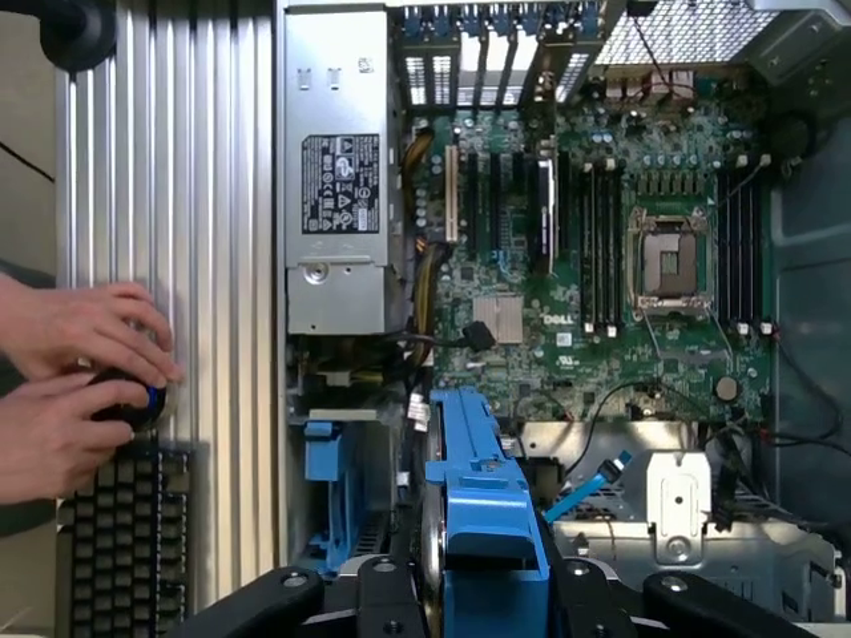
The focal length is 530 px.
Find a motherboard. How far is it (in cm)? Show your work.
Pixel: (604, 219)
Edges: (592, 98), (595, 404)
Span in the image = √((595 − 592)² + (404 − 98)²) = 306 px
Real span ≈ 28.0 cm
Depth = focal length × real span ÷ span in the image = 530 × 28.0 ÷ 306 = 48.5 cm
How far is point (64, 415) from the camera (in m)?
0.420
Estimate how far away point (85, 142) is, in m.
0.519
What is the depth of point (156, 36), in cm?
51.4
